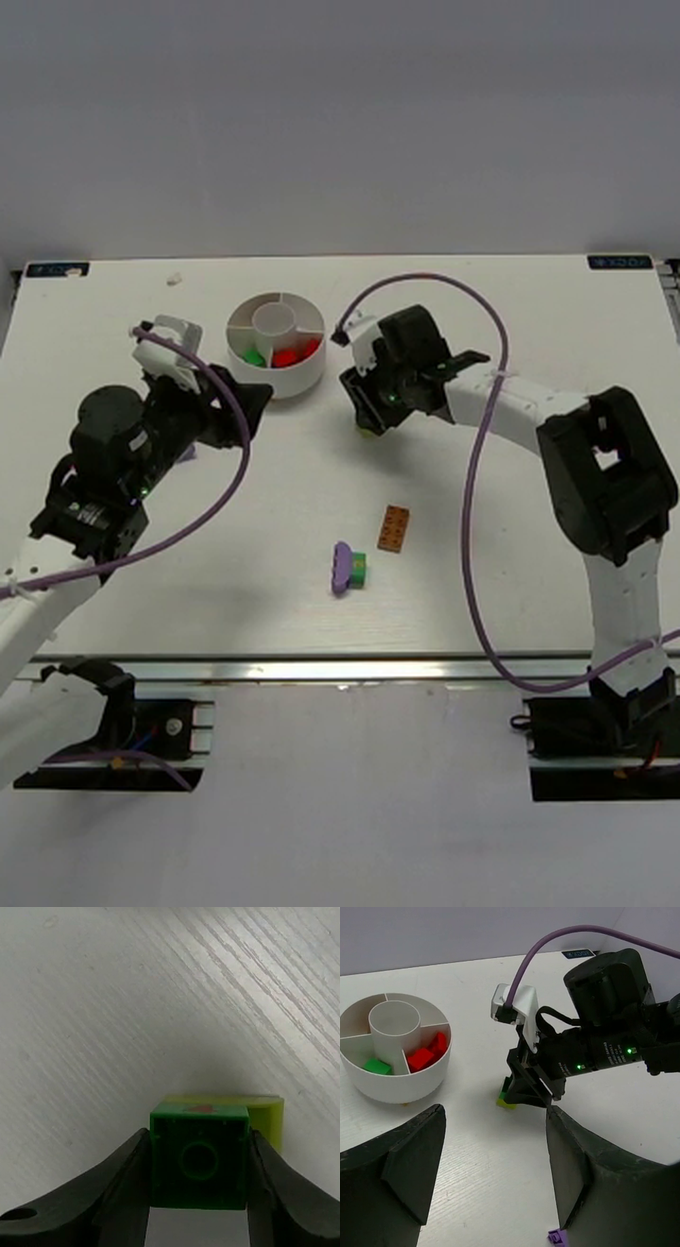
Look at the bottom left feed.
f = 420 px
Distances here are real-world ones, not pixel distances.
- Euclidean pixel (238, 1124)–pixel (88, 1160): 3 inches
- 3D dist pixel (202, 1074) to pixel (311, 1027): 2 inches
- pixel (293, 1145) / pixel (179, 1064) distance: 2 inches
